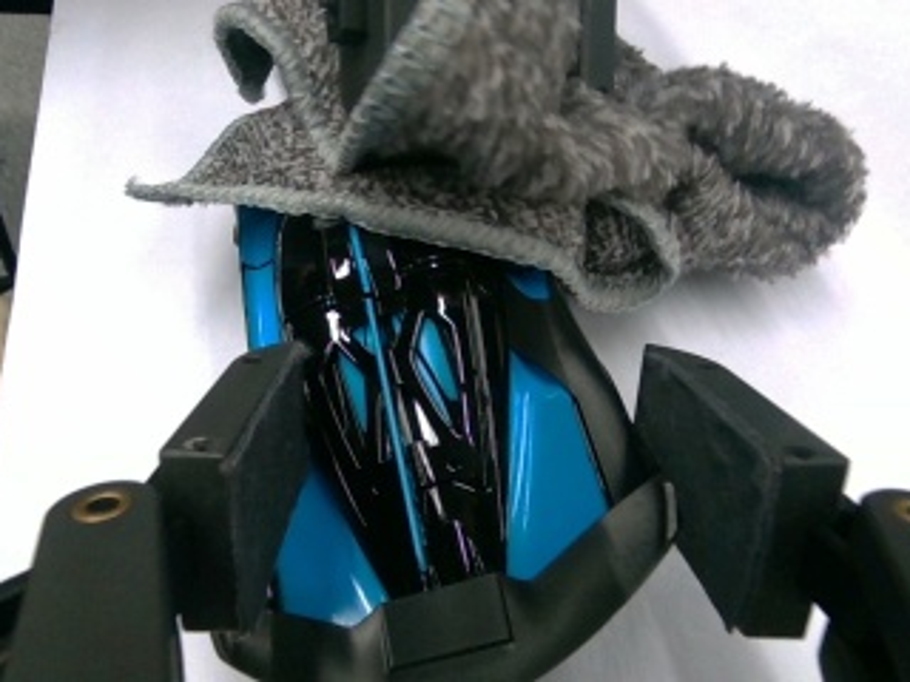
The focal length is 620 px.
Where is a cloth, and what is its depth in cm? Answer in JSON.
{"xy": [664, 177], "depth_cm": 11.9}
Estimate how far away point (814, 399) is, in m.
0.150
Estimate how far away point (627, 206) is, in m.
0.119
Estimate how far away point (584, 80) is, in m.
0.118
